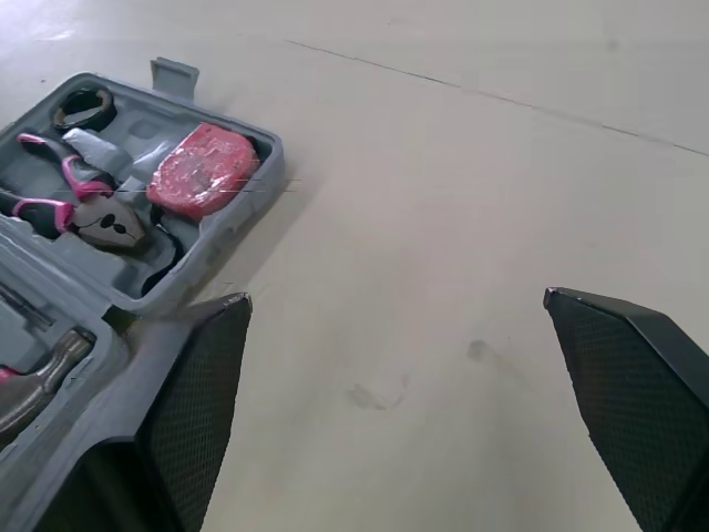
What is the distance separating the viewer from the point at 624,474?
0.073 m

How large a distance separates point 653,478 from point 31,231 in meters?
0.283

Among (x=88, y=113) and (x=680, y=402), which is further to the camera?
(x=88, y=113)

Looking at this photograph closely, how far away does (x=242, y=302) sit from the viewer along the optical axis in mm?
97

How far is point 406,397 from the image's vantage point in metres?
0.183

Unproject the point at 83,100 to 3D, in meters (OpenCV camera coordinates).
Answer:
(-0.189, -0.116, 0.301)

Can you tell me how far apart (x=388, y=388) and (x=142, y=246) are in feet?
0.459

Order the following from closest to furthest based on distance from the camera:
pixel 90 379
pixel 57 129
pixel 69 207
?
1. pixel 90 379
2. pixel 69 207
3. pixel 57 129

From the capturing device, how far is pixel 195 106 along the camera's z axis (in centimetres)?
26.7

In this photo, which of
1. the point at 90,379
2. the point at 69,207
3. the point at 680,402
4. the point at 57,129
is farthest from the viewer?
the point at 57,129

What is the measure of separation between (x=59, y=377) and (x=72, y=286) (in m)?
0.045

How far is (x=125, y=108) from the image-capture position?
0.295m

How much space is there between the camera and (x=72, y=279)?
21.1 centimetres

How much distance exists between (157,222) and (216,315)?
0.176 meters

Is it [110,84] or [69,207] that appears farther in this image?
[110,84]

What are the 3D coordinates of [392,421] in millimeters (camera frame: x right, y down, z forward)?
(15, 63, 177)

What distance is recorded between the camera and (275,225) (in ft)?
0.850

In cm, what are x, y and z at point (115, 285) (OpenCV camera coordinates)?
(-11.6, 0.9, 20.9)

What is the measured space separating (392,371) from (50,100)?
299 mm

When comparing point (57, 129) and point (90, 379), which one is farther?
point (57, 129)

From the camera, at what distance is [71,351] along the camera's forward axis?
19.1 centimetres

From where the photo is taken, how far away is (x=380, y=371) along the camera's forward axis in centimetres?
19.3
